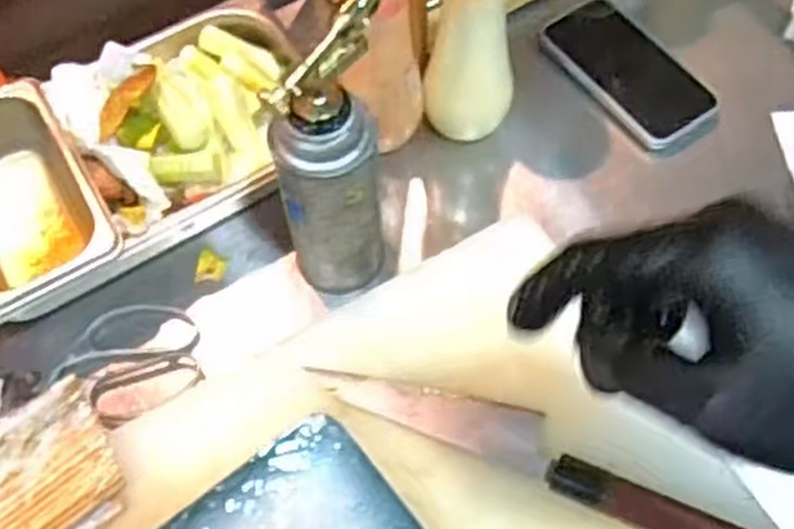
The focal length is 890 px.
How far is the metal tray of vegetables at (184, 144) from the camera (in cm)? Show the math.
Edge pixels: (80, 151), (289, 40)
Actual size ~ 18.5 cm
Apparent size = sqrt((289 - 80)**2 + (151 - 40)**2) = 237 px
Depth = focal length * actual size / apparent size = 890 * 18.5 / 237 = 69.5 cm
